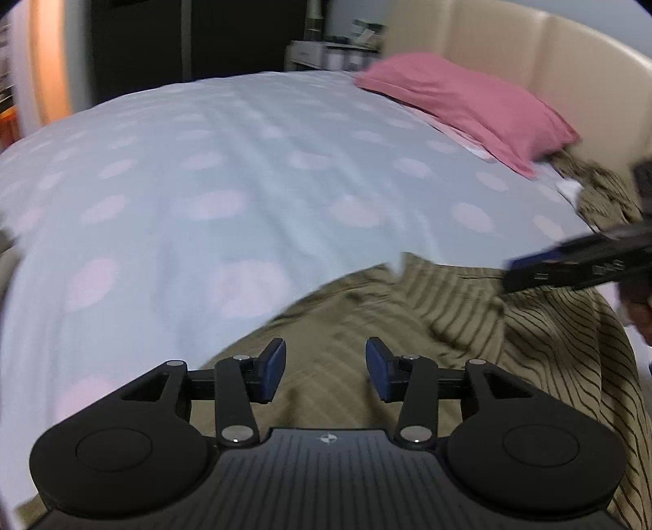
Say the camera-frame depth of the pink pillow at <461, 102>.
0.668 metres.
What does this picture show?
A black gripper is in front of a bed with a pale blue spotted sheet, a pillow and crumpled striped olive fabric, while another black device reaches in from the right.
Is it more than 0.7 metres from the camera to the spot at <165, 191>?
No.
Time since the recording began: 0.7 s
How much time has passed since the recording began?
0.7 s have passed.
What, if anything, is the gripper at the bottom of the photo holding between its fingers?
Nothing is held between its two open fingers.
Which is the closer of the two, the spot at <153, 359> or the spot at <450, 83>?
The spot at <153, 359>.
